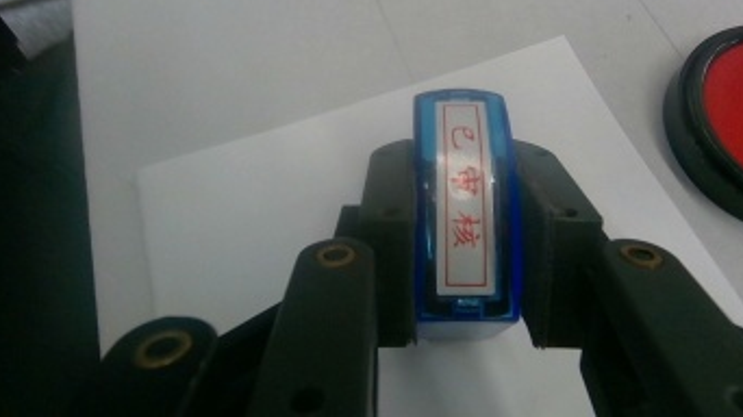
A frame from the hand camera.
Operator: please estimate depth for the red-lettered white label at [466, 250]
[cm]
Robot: 8.4
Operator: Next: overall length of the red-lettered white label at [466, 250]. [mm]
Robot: 37
